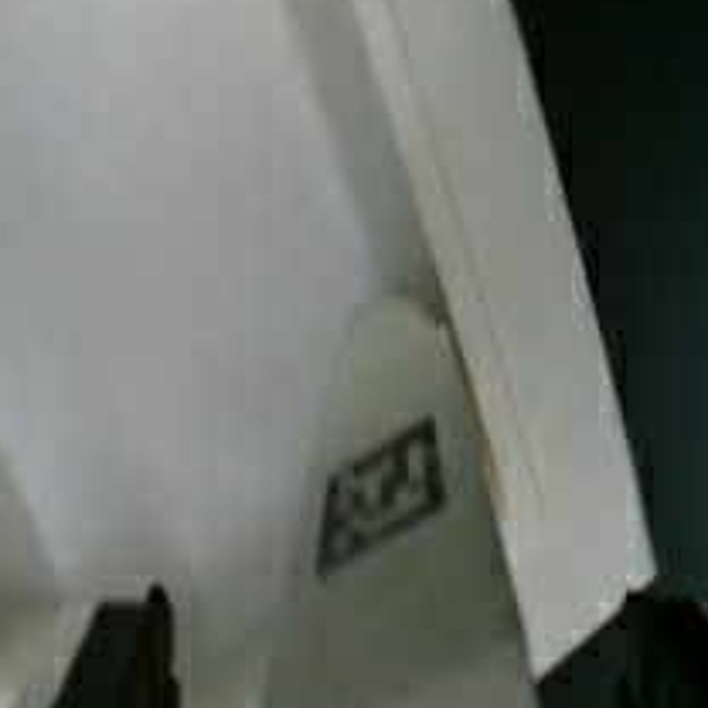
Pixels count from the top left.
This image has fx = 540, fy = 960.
- Please tell me the depth of the point at 188,583 as seen from the camera. In cm, please. Roughly is fine.
- 16 cm.
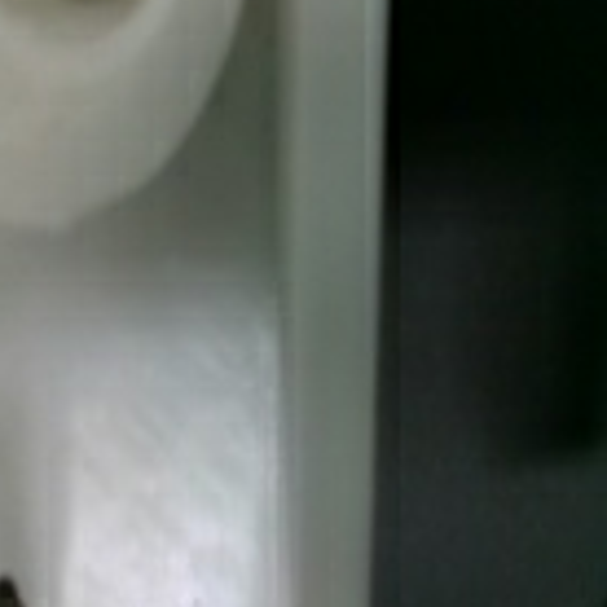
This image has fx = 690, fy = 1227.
- Please tell me the depth of the tabletop at 76,450 as seen from the camera. In cm, please. Roughly is fine.
- 9 cm.
